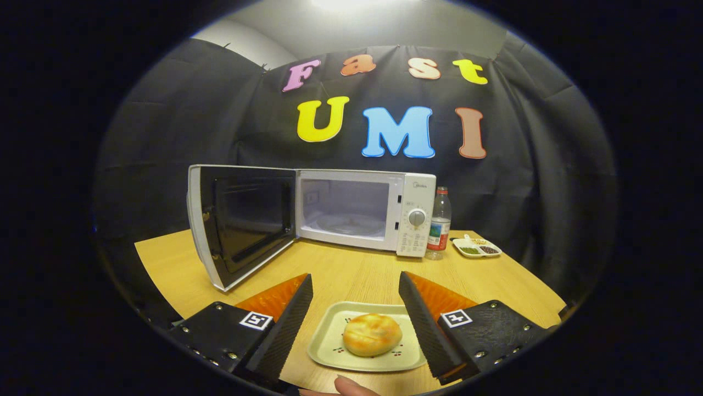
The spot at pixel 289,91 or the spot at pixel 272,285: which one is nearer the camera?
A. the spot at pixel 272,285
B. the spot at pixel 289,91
A
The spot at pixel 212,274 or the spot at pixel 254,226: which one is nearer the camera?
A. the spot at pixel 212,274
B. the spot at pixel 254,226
A
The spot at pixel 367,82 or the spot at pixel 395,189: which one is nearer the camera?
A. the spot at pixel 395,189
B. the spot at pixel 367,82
A
